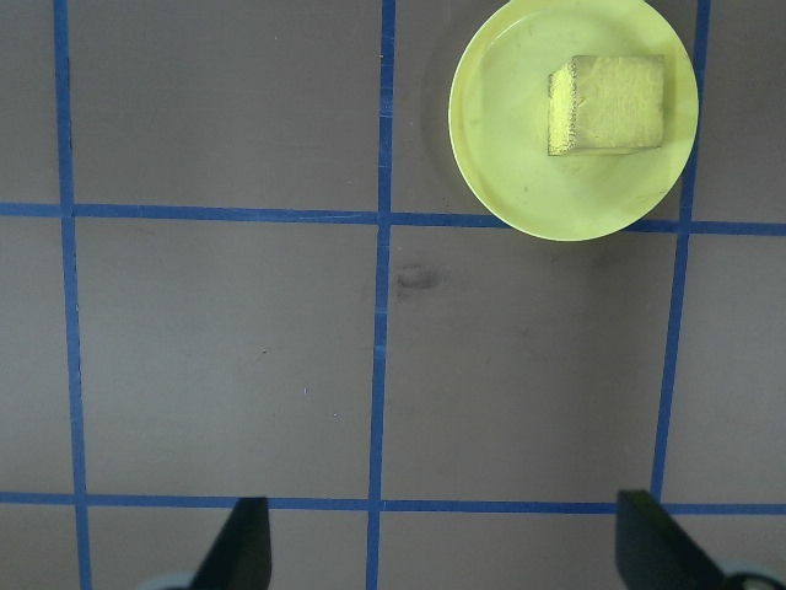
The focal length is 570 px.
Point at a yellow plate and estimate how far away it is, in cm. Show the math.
Position in the image: (555, 197)
Edge pixels: (448, 120), (696, 120)
Size in the image = 696 - 448 = 248 px
Physical size ≈ 18.4 cm
Distance = focal length * physical size / size in the image = 570 * 18.4 / 248 = 42.3 cm
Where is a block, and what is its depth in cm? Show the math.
Position in the image: (604, 98)
Edge pixels: (549, 105), (662, 105)
Size in the image = 662 - 549 = 113 px
Physical size ≈ 7.8 cm
Distance = focal length * physical size / size in the image = 570 * 7.8 / 113 = 39.3 cm
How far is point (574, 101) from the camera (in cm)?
38.1
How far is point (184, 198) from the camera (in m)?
0.437
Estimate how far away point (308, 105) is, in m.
0.429
